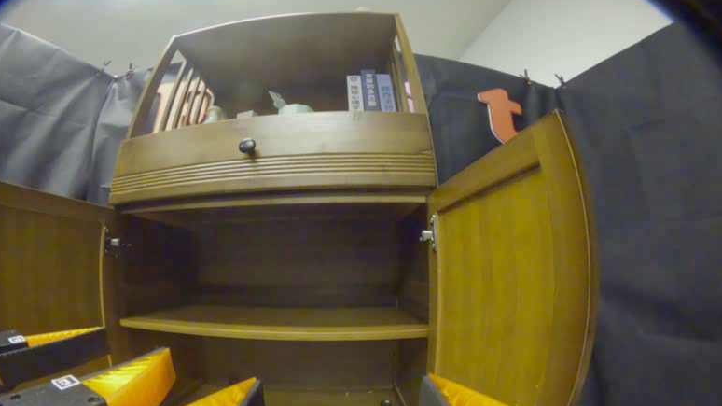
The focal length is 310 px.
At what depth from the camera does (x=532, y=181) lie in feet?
0.682

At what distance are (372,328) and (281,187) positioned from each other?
0.281 metres

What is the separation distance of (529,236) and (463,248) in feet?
0.413

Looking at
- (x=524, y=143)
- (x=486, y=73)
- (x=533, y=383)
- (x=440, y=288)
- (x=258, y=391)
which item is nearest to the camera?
(x=258, y=391)

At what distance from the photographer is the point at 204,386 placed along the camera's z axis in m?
0.561

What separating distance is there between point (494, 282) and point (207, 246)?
0.706 m

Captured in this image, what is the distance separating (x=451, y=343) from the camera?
32.4cm

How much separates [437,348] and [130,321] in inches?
19.59

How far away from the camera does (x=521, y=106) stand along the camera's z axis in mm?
1039

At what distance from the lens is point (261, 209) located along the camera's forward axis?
46.5 centimetres

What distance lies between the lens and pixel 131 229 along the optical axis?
434 millimetres

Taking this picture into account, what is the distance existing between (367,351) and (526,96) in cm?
124.9

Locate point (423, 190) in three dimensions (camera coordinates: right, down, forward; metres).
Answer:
(0.095, -0.023, 0.448)

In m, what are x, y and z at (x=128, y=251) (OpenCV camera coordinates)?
(-0.420, 0.077, 0.416)

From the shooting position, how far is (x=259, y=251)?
0.731 m

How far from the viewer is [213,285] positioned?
2.266ft

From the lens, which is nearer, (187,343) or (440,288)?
(440,288)

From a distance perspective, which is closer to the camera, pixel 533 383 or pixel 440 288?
pixel 533 383

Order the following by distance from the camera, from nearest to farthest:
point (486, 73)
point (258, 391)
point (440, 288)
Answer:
point (258, 391) < point (440, 288) < point (486, 73)

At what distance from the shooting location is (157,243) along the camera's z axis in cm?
52.3

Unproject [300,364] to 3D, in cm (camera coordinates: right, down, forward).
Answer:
(-15.4, 47.2, 65.9)

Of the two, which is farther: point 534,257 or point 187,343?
point 187,343

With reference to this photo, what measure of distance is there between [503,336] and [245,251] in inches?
26.15
